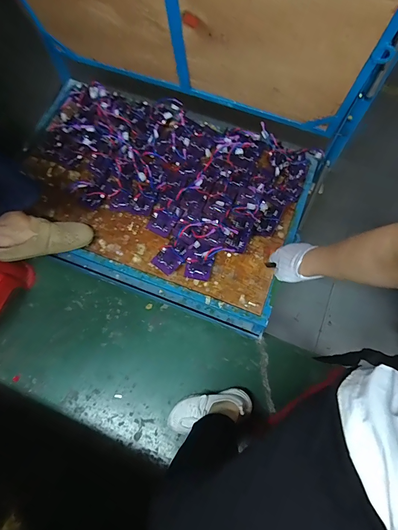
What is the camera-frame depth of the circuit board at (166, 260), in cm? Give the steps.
Opposite edges: (184, 249), (163, 273)
Real size across the view ≈ 8.1 cm
Size in pixels = √((184 - 163)² + (273 - 249)²) = 32 px
Focal length ≈ 320 px
Distance = focal length × real size / size in pixels = 320 × 8.1 / 32 = 81.0 cm
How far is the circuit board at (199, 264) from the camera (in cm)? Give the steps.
Opposite edges: (185, 262), (214, 262)
Real size across the view ≈ 7.6 cm
Size in pixels = 214 - 185 = 29 px
Distance = focal length × real size / size in pixels = 320 × 7.6 / 29 = 83.9 cm
